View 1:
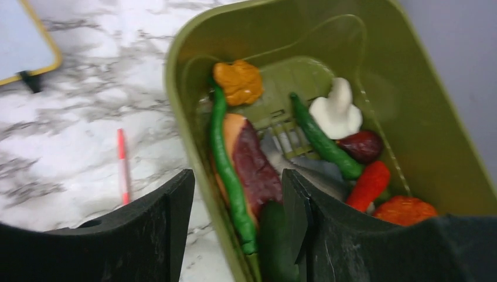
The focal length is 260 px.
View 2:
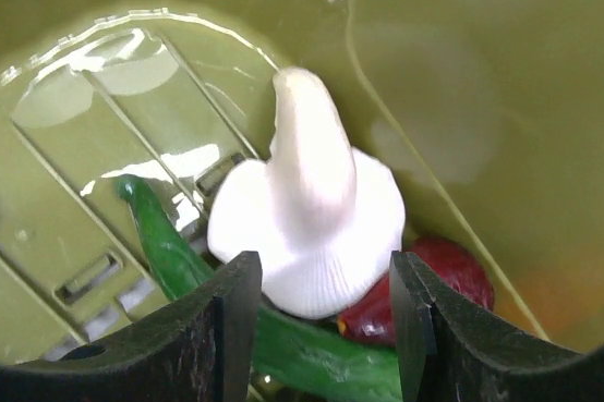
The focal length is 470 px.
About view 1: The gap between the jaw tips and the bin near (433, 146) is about 27.4 cm.
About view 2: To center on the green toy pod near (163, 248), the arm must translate left.
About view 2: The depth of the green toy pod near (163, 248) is 16.7 cm.
